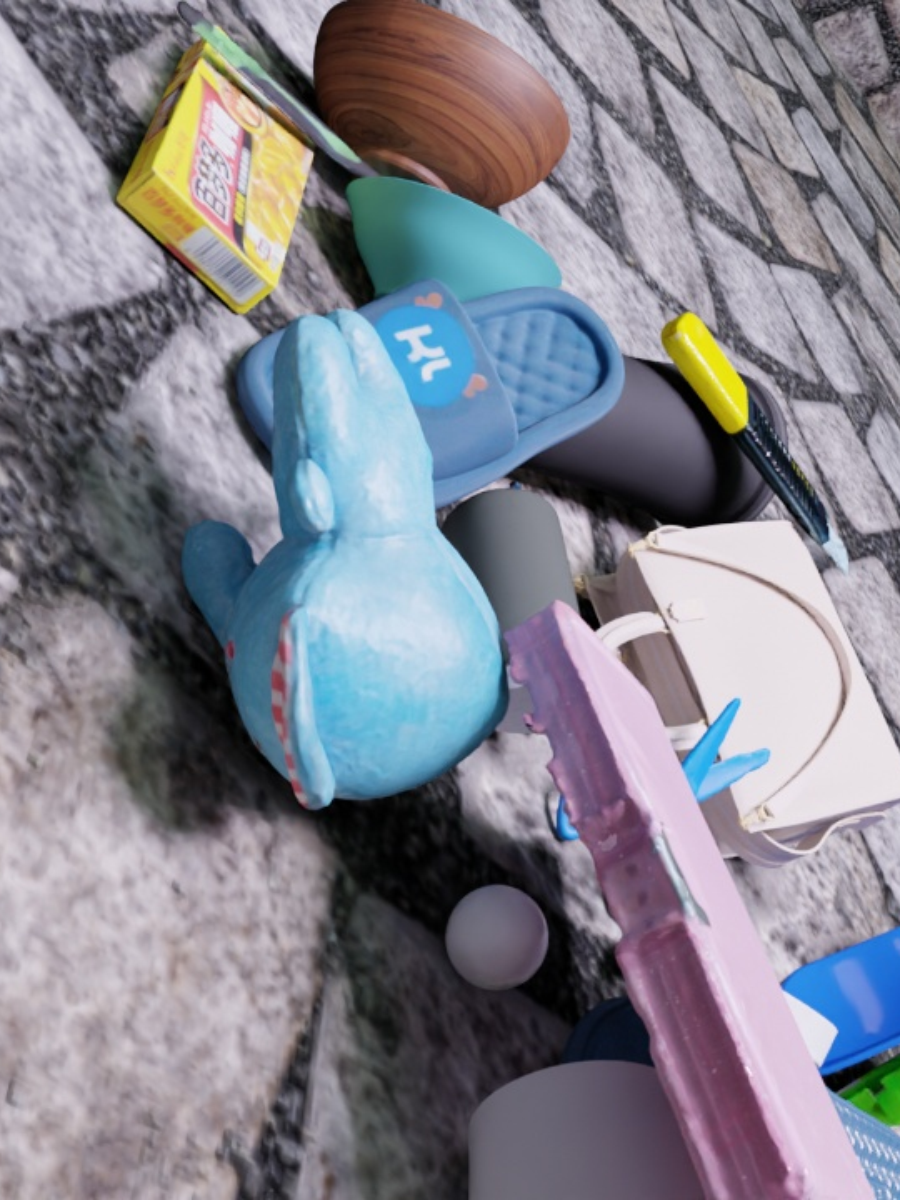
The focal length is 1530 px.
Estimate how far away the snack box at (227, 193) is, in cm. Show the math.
Opposite edges: (200, 42), (245, 312)
Real span across the line of sight ≈ 12.9 cm
Span in the image = sqrt((245 - 200)^2 + (312 - 42)^2) = 274 px
Depth = focal length * real span / span in the image = 1530 * 12.9 / 274 = 72.0 cm
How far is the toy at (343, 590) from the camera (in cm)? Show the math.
Opposite edges: (286, 332), (456, 766)
Real span across the line of sight ≈ 17.1 cm
Span in the image = sqrt((456 - 286)^2 + (766 - 332)^2) = 466 px
Depth = focal length * real span / span in the image = 1530 * 17.1 / 466 = 56.1 cm
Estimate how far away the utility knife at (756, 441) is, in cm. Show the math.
Opposite edges: (670, 321), (849, 559)
Real span across the line of sight ≈ 17.1 cm
Span in the image = sqrt((849 - 670)^2 + (559 - 321)^2) = 298 px
Depth = focal length * real span / span in the image = 1530 * 17.1 / 298 = 87.8 cm
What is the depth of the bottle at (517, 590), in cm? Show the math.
Opposite edges: (461, 501), (527, 731)
Real span across the line of sight ≈ 11.1 cm
Span in the image = sqrt((527 - 461)^2 + (731 - 501)^2) = 239 px
Depth = focal length * real span / span in the image = 1530 * 11.1 / 239 = 71.1 cm
